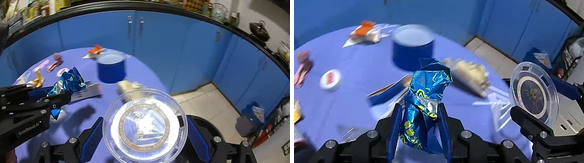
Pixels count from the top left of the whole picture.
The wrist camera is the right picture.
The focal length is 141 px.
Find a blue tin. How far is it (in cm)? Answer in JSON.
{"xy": [412, 47], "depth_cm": 20.5}
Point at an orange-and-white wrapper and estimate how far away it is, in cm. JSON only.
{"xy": [364, 34], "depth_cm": 26.3}
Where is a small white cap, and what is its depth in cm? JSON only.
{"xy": [330, 79], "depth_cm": 19.6}
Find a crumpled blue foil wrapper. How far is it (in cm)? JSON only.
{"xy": [425, 106], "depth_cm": 10.0}
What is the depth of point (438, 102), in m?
0.104
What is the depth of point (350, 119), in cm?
17.0
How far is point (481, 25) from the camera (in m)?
1.314
